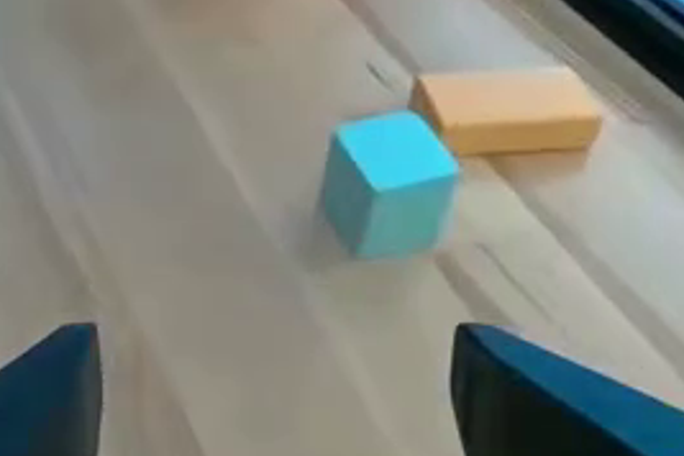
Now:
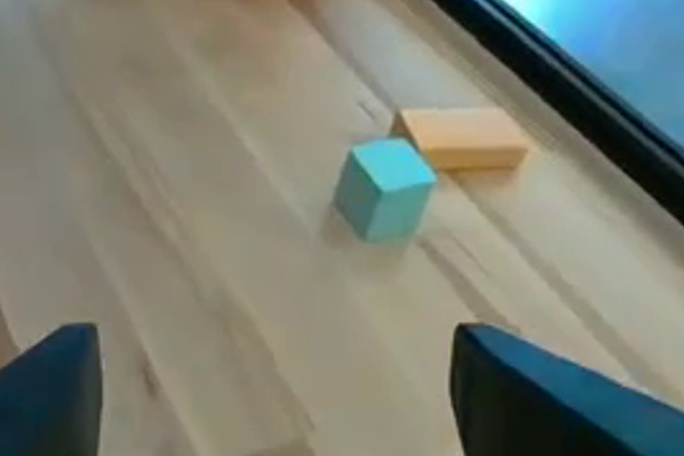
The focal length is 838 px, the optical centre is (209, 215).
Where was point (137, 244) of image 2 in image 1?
[28, 272]
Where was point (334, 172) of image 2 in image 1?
[319, 163]
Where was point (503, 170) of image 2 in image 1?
[567, 152]
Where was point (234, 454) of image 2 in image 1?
out of view
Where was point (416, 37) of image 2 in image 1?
out of view
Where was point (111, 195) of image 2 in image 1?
[5, 203]
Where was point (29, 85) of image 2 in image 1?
out of view
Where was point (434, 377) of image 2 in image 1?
out of view
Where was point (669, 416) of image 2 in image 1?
on the gripper
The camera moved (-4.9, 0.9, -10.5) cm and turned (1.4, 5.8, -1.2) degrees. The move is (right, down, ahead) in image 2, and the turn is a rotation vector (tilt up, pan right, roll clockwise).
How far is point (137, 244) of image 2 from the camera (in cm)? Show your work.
Same point in image 1: (28, 272)
Lens distortion: small
With the camera's turn undone = (28, 272) rotated by (-1.4, -5.8, 1.2) degrees = (-65, 290)
Shift in x = -65 − 137 = -202 px
Pixels from centre = -65 − 209 = -274 px
Depth = (focal length × move right − pixels from centre × move ahead) / shift = (838 × (-4.9) − (-274) × (-10.5)) / (-202) = (-4106.2 − 2877) / (-202) = -6983.2 / (-202) = 34.6 cm
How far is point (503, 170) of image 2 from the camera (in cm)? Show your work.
Same point in image 1: (567, 152)
Lens distortion: small
With the camera's turn undone = (567, 152) rotated by (-1.4, -5.8, 1.2) degrees = (471, 181)
Shift in x = 471 − 503 = -32 px
Pixels from centre = 471 − 209 = 262 px
Depth = (focal length × move right − pixels from centre × move ahead) / shift = (838 × (-4.9) − 262 × (-10.5)) / (-32) = (-4106.2 − (-2751)) / (-32) = -1355.2 / (-32) = 42.4 cm
